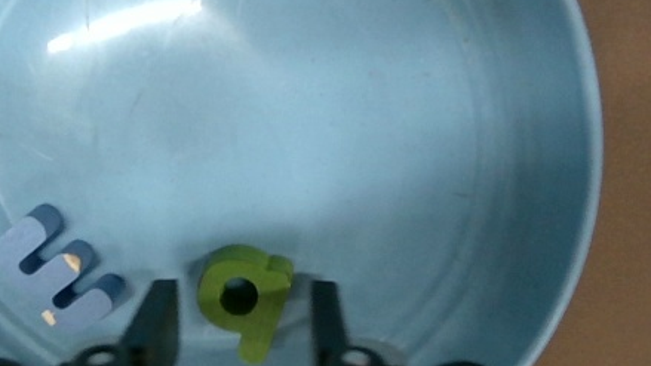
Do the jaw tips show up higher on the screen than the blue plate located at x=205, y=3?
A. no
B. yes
A.
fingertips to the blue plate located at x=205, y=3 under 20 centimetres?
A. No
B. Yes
B.
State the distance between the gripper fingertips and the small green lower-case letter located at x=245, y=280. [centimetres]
1.7 centimetres
